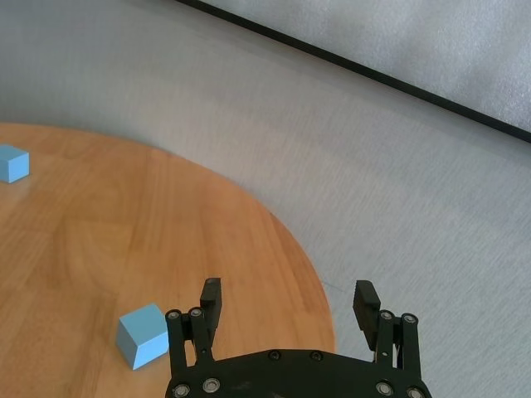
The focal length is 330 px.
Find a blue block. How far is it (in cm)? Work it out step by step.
Position in the image: (143, 331)
Opposite edges: (130, 312), (155, 357)
Apparent span = √((155 - 130)² + (357 - 312)²) = 51 px
Physical span ≈ 4.1 cm
Depth = focal length × physical span / apparent span = 330 × 4.1 / 51 = 26.5 cm
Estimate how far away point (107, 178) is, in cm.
45.8
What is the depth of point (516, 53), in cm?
39.0
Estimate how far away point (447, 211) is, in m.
0.50
